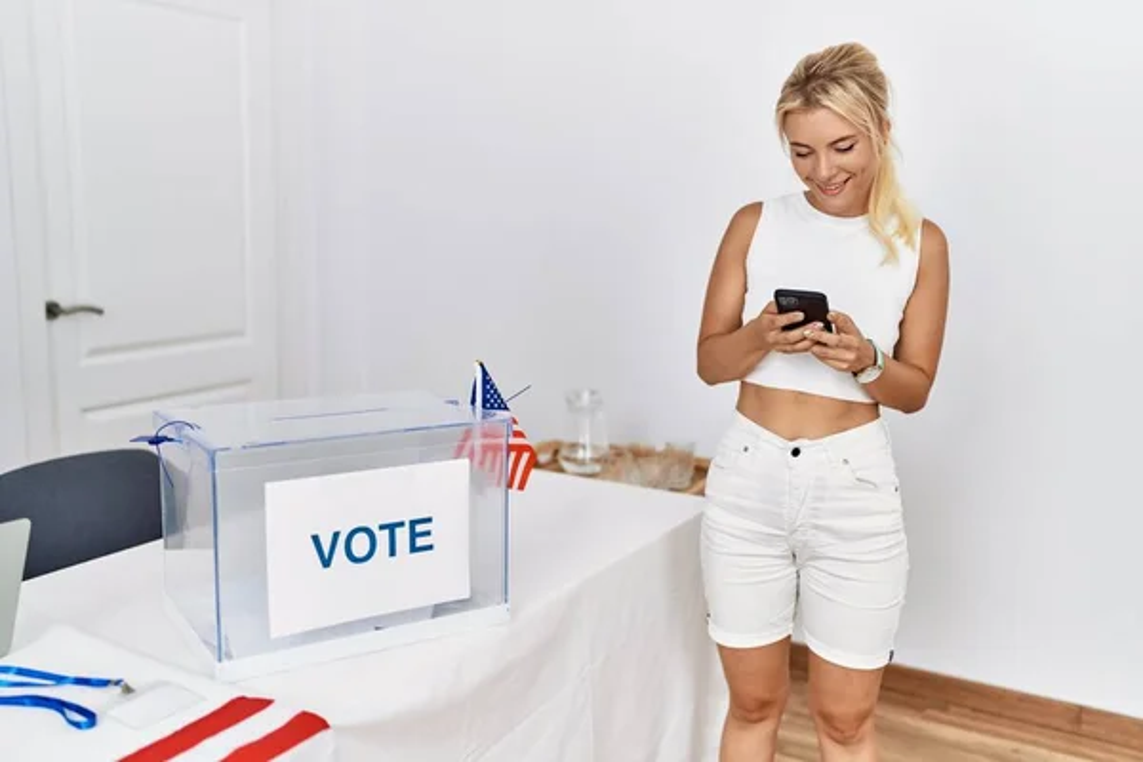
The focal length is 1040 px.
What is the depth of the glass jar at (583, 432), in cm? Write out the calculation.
Opposite edges: (591, 389), (581, 475)
Real size: about 22.1 cm
Size in pixels = sqrt((591 - 581)^2 + (475 - 389)^2) = 87 px
Depth = focal length * real size / size in pixels = 1040 * 22.1 / 87 = 264.2 cm
